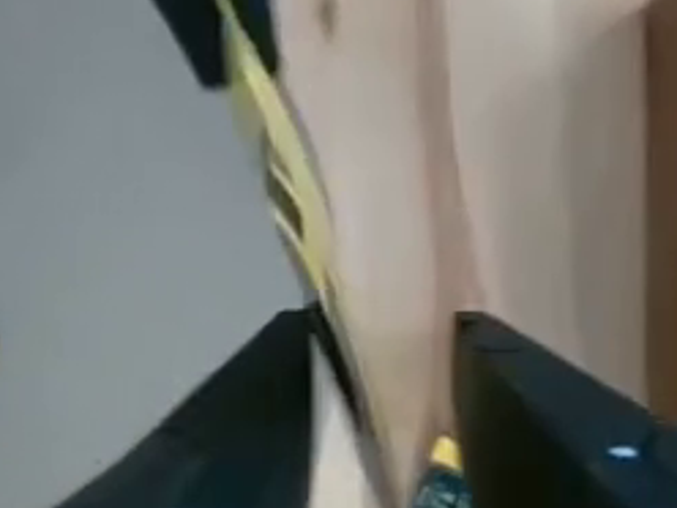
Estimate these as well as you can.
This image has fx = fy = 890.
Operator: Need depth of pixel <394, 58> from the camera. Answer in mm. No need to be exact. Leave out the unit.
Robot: 359
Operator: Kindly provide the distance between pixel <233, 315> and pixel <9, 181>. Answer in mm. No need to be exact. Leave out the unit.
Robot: 108
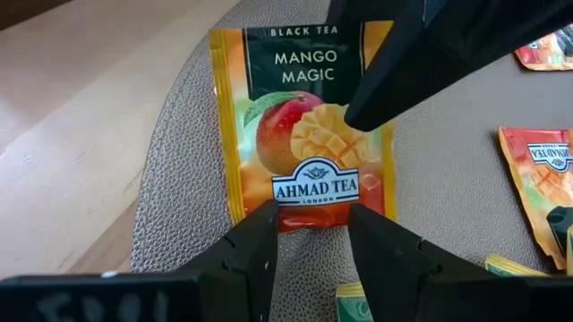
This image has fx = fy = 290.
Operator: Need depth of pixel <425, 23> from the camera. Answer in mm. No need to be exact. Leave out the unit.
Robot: 70
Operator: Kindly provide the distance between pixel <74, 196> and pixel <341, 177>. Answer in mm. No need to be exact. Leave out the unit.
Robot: 90
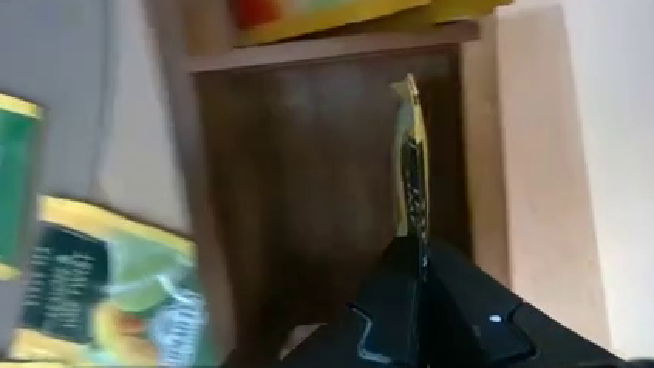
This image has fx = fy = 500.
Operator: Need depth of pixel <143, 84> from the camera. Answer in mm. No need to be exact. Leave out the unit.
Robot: 174
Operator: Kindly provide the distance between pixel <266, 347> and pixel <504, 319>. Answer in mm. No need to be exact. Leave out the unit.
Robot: 90
